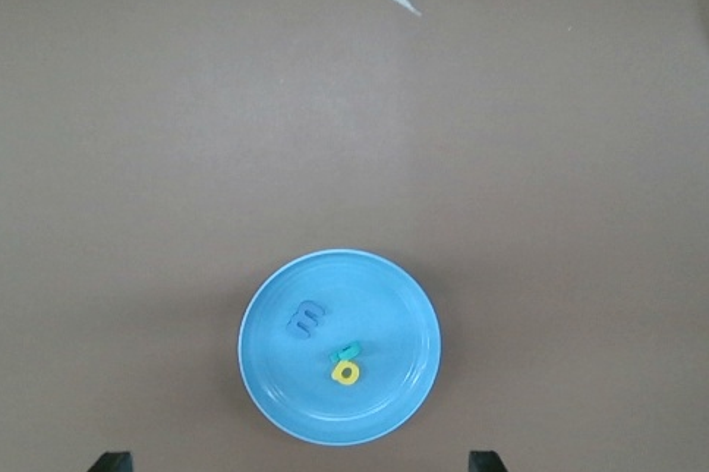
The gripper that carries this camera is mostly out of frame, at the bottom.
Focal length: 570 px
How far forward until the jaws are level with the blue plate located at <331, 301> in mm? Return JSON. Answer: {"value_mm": 404}
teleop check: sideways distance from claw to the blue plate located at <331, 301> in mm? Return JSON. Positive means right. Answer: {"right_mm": 3}
